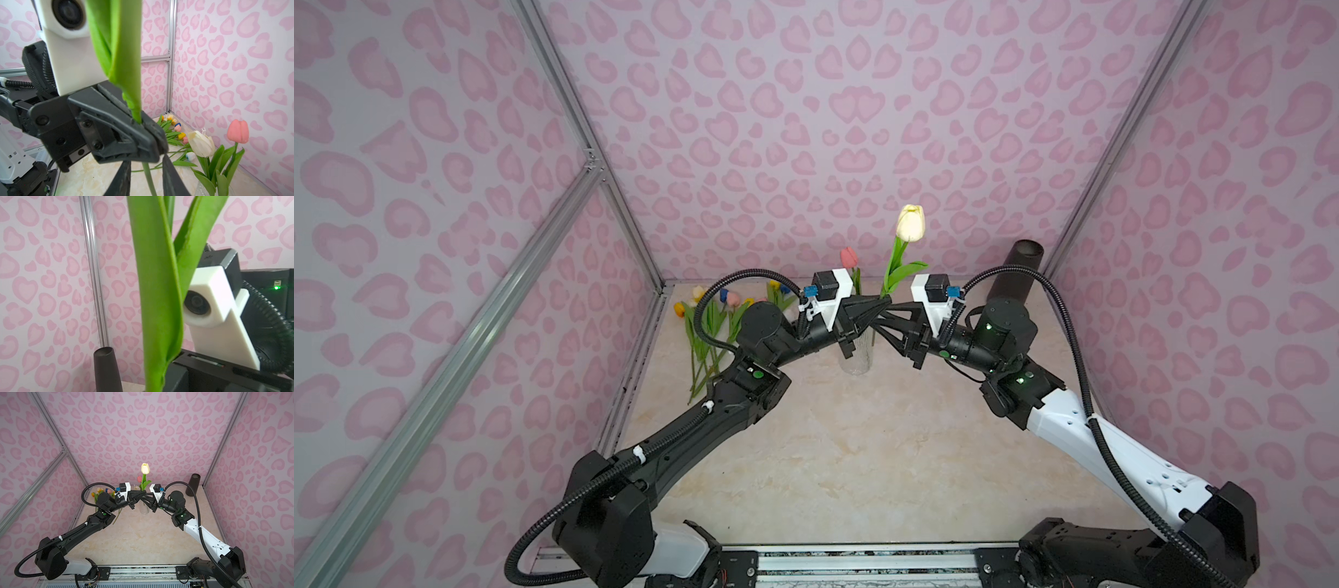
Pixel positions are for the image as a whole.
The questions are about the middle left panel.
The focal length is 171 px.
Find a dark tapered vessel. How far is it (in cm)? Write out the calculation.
Location: (108, 383)
Endpoints: (95, 382), (120, 378)
Apparent size = sqrt((120 - 95)^2 + (382 - 378)^2) = 25 px
Physical size ≈ 8.8 cm
Distance = focal length * physical size / apparent size = 171 * 8.8 / 25 = 60.2 cm
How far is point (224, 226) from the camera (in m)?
0.591
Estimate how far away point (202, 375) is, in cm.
13.0
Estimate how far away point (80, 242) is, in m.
0.715
